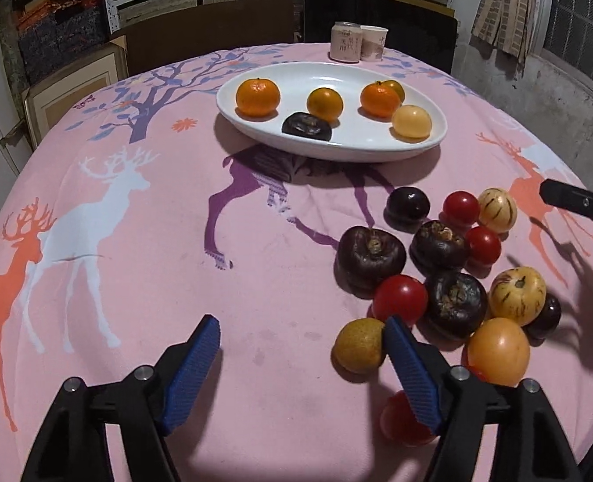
Input: What distance is the point at <166, 342> from the camera at? Use a full sentence.
Output: From the viewpoint of this photo, the point at <166, 342> is 0.129 m away.
Input: What's the distance to the point at <113, 163> from the camera position? Use a full sentence.
Output: The scene depth at the point at <113, 163> is 0.240 m.
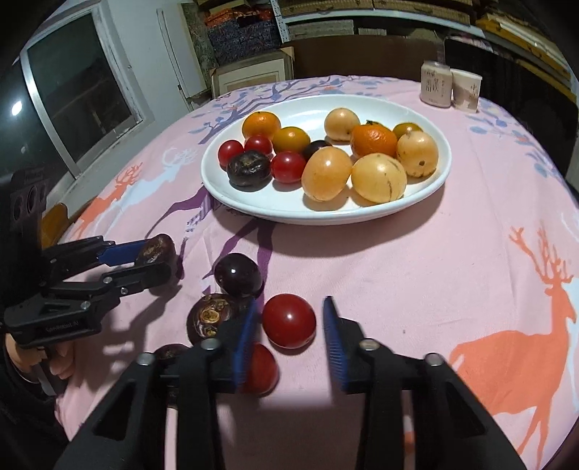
Input: What distance is the point at <123, 176> from the camera at? Use a full sentence.
Output: From the viewpoint of this photo, the point at <123, 176> is 0.337 m away.
Input: What's the distance to the point at <464, 135> from the camera position? Use a full sentence.
Output: The scene depth at the point at <464, 135> is 0.224 m.
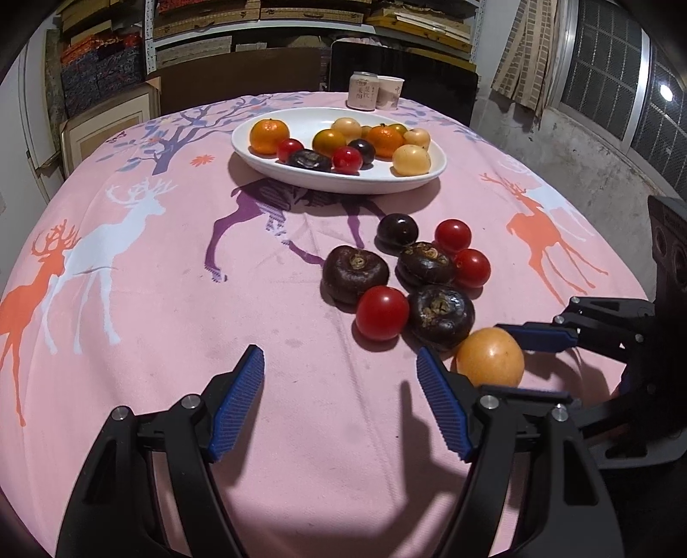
Input: What distance is the point at <373, 350> from the camera at? Use a full sentence.
Output: From the viewpoint of this photo, the point at <373, 350> is 0.146 m away.
Input: What's the distance to the point at <509, 150> from the camera position? Use a full sentence.
Output: The scene depth at the point at <509, 150> is 1.275 m.
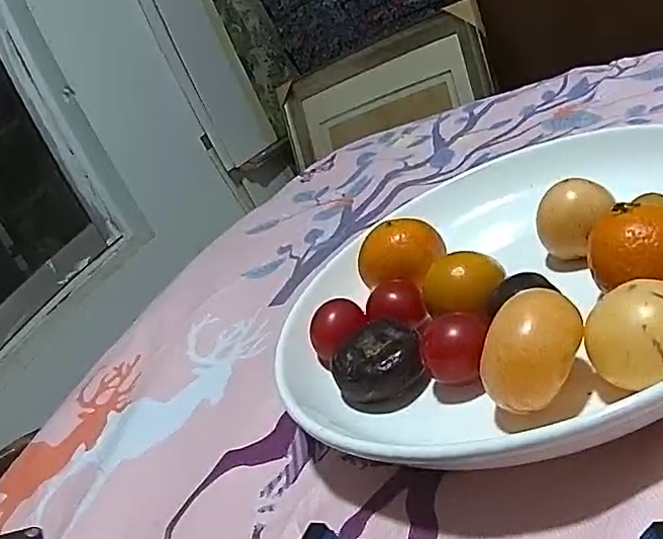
Input: What distance is the point at <389, 58> from the camera at? Use a full sentence.
Output: From the viewpoint of this photo, the point at <389, 58> is 1.530 m away.
Input: What's the distance to the point at <328, 192> from the camera position? Use a full sentence.
Output: The scene depth at the point at <328, 192> is 0.675 m.
